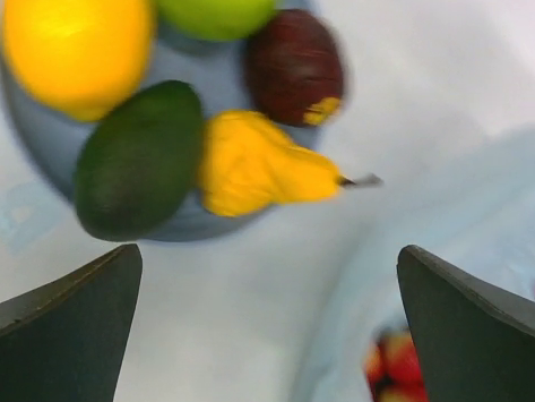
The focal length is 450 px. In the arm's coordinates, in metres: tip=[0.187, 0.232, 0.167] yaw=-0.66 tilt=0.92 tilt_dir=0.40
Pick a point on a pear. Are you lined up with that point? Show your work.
Pear: at (256, 165)
Going straight down, the gripper lands at: (173, 214)
Offset right in the picture ≈ 0.043 m
Offset up in the picture ≈ 0.022 m
Picture right, in the arm's axes = (cos(yaw), sin(yaw)) = (cos(-0.66), sin(-0.66)) = (0.790, -0.613)
Picture up, in the arm's axes = (-sin(yaw), cos(yaw)) = (0.613, 0.790)
Move = offset right × picture right + offset up × picture up = 0.043 × (0.790, -0.613) + 0.022 × (0.613, 0.790) = (0.047, -0.009) m
Goal = tip + move = (0.187, 0.232) + (0.047, -0.009) = (0.234, 0.223) m
Distance to move = √(0.047² + (-0.009)²) = 0.048 m
Lined up (within 0.02 m)? 0.048 ≥ 0.02, so no
